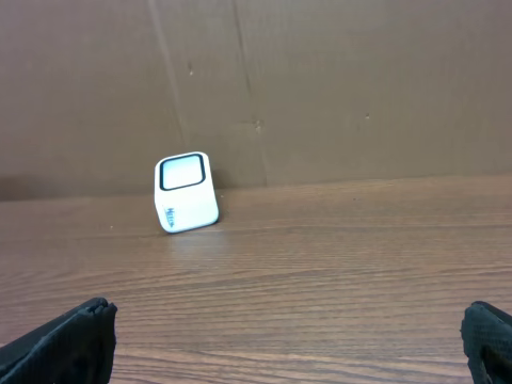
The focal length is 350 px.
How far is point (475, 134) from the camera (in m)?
0.562
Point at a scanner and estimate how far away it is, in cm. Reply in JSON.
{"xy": [186, 192], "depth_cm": 52.6}
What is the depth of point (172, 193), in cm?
52.5
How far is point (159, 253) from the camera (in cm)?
49.1
